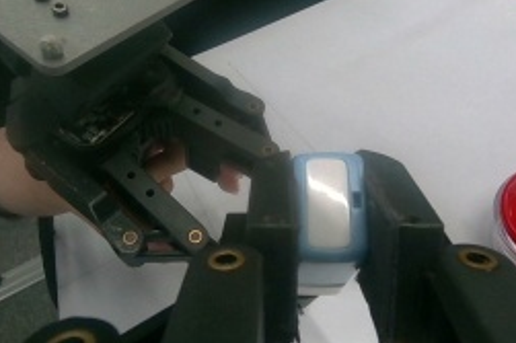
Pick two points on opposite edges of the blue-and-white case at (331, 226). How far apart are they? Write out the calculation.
True size ≈ 3.1 cm
Edge pixels: (328, 152), (334, 291)
Size in the image = √((334 - 328)² + (291 - 152)²) = 139 px
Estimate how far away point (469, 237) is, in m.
0.248
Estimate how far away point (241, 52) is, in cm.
48.3
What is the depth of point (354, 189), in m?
0.091
